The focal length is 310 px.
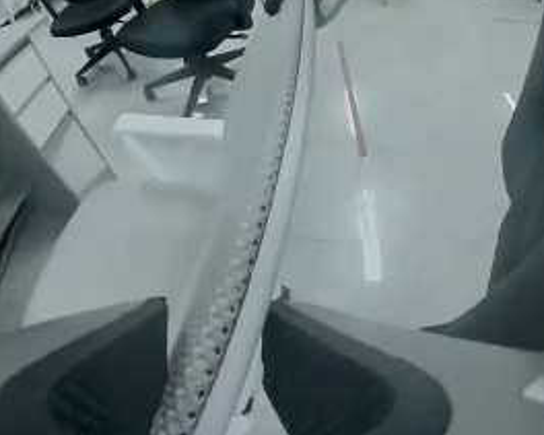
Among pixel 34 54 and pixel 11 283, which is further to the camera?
pixel 11 283

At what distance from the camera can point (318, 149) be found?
126.8 centimetres

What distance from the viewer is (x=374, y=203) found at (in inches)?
44.45

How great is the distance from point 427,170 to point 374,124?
0.308 m

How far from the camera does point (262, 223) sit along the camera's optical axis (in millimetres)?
116

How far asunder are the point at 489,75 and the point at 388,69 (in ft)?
1.895

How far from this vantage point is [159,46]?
1.026 metres

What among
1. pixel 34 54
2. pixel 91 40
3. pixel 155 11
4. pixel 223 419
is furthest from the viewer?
pixel 91 40

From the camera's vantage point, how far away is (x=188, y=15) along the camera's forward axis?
1.080 metres

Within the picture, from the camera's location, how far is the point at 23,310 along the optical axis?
94.3 cm

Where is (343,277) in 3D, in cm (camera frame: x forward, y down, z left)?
(100.3, 19.0, -22.4)

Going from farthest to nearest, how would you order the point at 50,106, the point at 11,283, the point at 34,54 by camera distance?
the point at 11,283 > the point at 50,106 > the point at 34,54

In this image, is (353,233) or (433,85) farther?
(433,85)

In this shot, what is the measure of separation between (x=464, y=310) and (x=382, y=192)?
0.480 m

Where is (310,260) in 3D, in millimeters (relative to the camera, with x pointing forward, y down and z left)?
(1036, 141, -124)

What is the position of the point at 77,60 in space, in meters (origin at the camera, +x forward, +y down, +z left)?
(1.848, -1.163, 1.465)

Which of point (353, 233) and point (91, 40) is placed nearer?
point (353, 233)

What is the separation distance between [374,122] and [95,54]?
5.734ft

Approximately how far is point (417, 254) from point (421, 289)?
0.384ft

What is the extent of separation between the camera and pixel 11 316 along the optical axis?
930 millimetres

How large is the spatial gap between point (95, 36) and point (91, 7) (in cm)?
85.4

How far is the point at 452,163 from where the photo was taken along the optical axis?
1188 mm

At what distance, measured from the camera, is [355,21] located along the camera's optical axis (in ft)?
5.939
